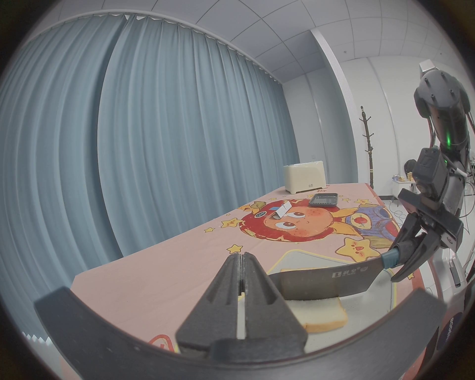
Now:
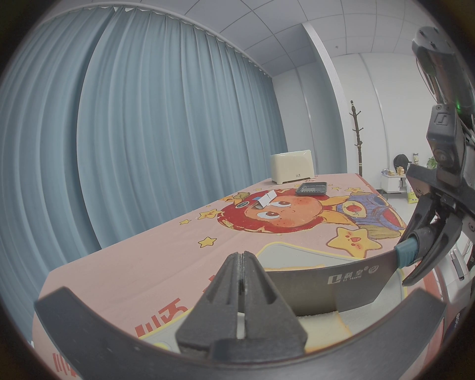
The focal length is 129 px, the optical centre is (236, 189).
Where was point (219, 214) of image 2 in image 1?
[240, 223]
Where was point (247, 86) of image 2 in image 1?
[259, 94]
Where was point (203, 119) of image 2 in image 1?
[218, 128]
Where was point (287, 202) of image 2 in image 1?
[302, 213]
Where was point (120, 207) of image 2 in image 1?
[140, 213]
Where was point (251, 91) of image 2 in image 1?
[263, 99]
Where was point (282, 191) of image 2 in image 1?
[296, 201]
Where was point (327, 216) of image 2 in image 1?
[336, 227]
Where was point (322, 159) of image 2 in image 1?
[333, 165]
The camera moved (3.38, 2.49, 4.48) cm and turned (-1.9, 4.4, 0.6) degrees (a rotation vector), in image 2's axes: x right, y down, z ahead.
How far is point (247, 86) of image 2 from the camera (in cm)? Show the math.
In image 1: (259, 94)
Lens distortion: too large to triangulate
Estimated depth ≈ 168.8 cm
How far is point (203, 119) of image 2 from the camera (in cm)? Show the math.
In image 1: (218, 128)
Lens distortion: too large to triangulate
Estimated depth ≈ 109.3 cm
